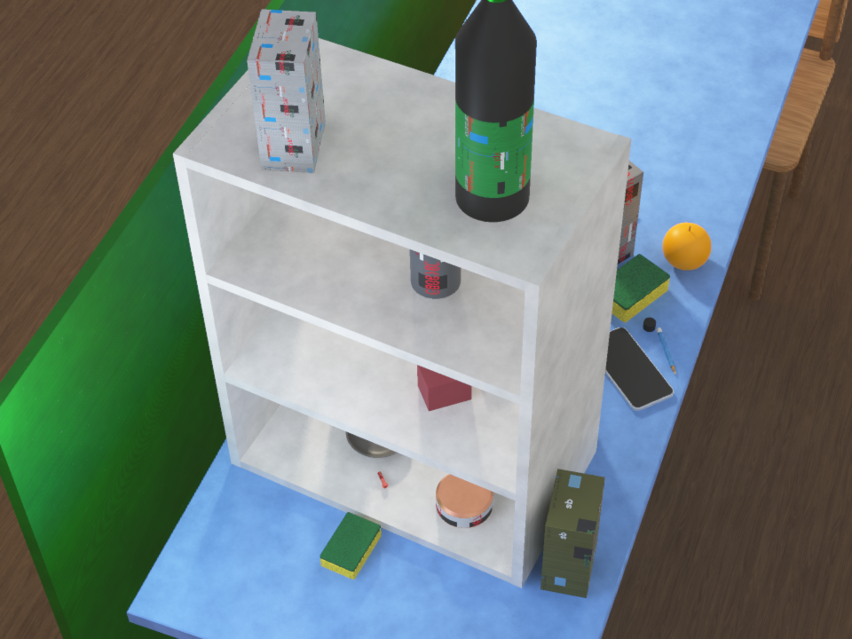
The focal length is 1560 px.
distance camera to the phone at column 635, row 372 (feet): 8.2
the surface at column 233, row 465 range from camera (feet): 7.8
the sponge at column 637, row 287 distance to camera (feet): 8.4
